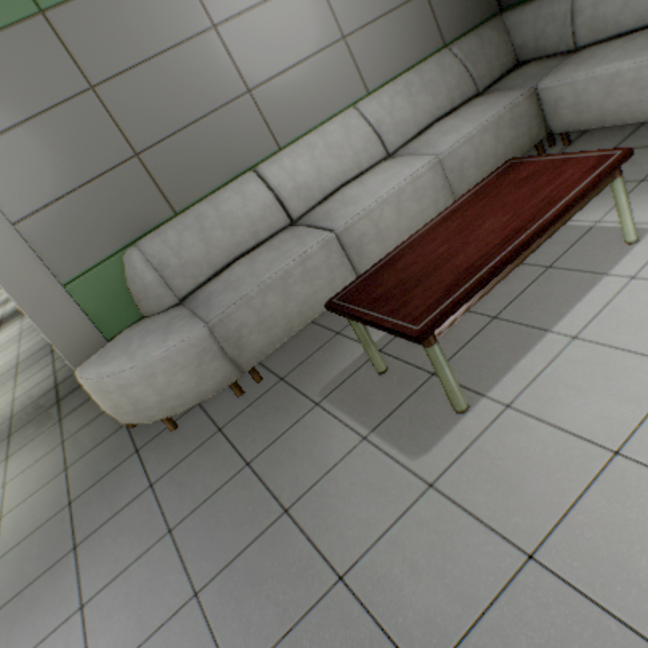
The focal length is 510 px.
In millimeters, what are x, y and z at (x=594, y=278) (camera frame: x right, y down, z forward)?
(1449, -252, 2704)

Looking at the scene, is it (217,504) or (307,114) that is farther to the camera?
(307,114)

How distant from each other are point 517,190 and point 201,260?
2.20 meters

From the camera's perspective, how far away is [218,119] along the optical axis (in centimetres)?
385

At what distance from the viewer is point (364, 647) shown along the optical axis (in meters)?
1.75

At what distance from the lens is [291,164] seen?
4001 millimetres

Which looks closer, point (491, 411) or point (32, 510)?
point (491, 411)

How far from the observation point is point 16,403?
574 cm

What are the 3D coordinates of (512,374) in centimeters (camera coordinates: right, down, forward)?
(89, 23, 243)

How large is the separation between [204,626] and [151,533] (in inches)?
30.7

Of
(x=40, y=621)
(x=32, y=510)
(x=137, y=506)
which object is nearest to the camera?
(x=40, y=621)

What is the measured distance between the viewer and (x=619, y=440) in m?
1.89

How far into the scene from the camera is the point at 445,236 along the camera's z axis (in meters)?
2.72

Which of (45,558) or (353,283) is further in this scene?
(45,558)

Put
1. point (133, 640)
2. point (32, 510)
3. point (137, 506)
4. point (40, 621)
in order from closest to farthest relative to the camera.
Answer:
point (133, 640)
point (40, 621)
point (137, 506)
point (32, 510)

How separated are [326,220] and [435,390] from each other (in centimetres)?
164

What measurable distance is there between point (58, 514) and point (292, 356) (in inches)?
70.4

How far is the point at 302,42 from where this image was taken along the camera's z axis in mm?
4028

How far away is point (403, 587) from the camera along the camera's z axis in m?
1.85

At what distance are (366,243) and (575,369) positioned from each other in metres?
1.79

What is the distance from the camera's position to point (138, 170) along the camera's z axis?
12.0ft

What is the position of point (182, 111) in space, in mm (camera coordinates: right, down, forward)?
(-1041, -1571, 3715)

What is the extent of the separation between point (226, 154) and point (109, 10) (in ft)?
3.90
